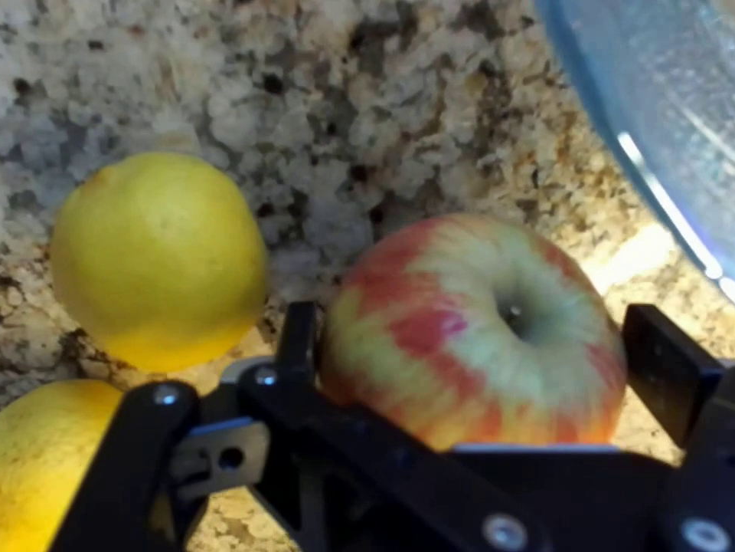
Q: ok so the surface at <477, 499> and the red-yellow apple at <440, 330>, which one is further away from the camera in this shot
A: The red-yellow apple at <440, 330>
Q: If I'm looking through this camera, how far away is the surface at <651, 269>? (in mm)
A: 193 mm
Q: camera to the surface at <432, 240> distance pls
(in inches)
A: 6 in
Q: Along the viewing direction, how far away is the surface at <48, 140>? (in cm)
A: 18 cm
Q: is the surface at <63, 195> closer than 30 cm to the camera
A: Yes
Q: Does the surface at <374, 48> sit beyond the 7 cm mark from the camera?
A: Yes
